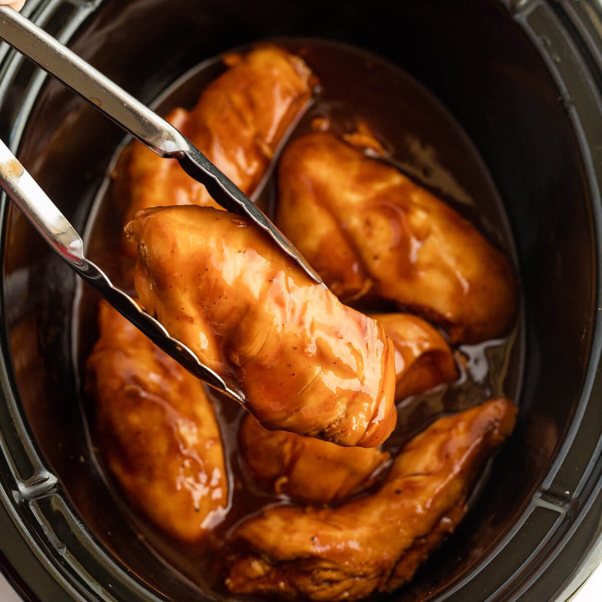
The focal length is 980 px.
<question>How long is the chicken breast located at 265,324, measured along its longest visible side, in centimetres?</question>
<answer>about 13.5cm</answer>
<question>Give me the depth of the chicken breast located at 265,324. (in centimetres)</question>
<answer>about 39.2cm</answer>
